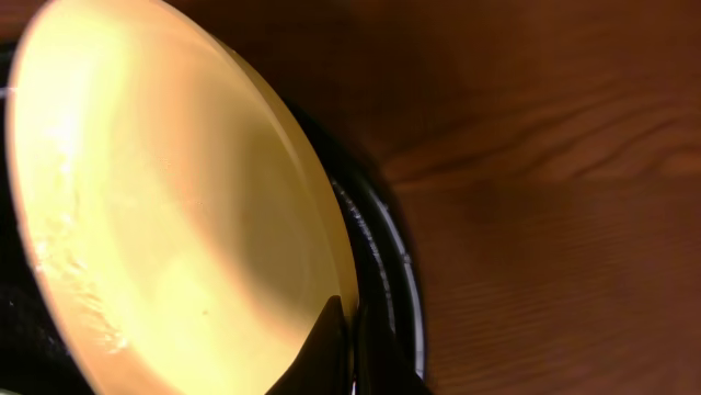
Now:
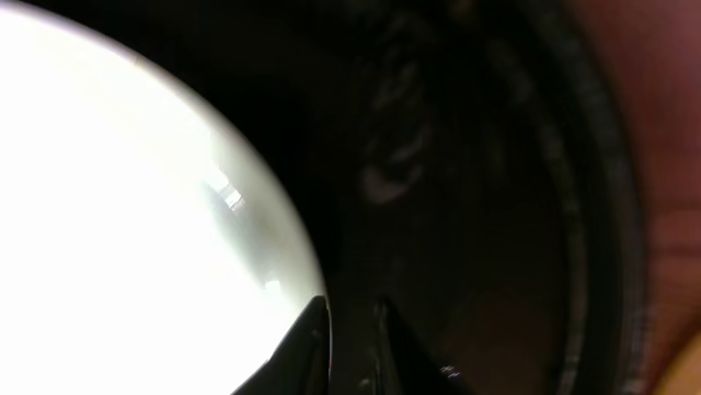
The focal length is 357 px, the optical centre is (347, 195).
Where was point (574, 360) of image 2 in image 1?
[383, 265]
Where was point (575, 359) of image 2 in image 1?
[383, 264]
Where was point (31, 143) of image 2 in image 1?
out of view
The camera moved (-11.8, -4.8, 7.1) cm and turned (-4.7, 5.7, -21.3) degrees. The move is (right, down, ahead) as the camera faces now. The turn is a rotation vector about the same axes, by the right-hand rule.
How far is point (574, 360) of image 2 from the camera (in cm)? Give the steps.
Same point in image 1: (383, 265)
Lens distortion: small
With the camera's turn undone = (383, 265) rotated by (4.7, -5.7, 21.3) degrees = (326, 237)
Parallax in x = 326 - 574 = -248 px
Pixels from centre = 326 - 347 = -21 px
Depth = (focal length * move right - pixels from centre * move ahead) / parallax = (357 * (-11.8) - (-21) * 7.1) / (-248) = (-4212.6 - (-149.1)) / (-248) = -4063.5 / (-248) = 16.4 cm
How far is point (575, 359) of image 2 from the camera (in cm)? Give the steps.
Same point in image 1: (383, 264)
Lens distortion: small
With the camera's turn undone = (383, 264) rotated by (4.7, -5.7, 21.3) degrees = (326, 236)
Parallax in x = 326 - 575 = -249 px
Pixels from centre = 326 - 347 = -21 px
Depth = (focal length * move right - pixels from centre * move ahead) / parallax = (357 * (-11.8) - (-21) * 7.1) / (-249) = (-4212.6 - (-149.1)) / (-249) = -4063.5 / (-249) = 16.3 cm
